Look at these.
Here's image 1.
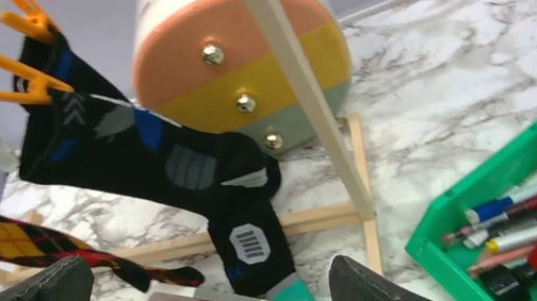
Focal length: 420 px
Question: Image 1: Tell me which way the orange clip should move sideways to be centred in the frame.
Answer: right

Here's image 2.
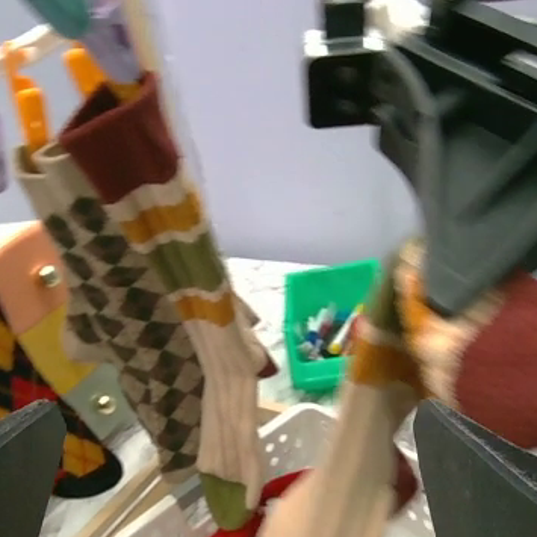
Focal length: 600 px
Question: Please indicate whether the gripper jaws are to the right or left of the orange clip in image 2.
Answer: right

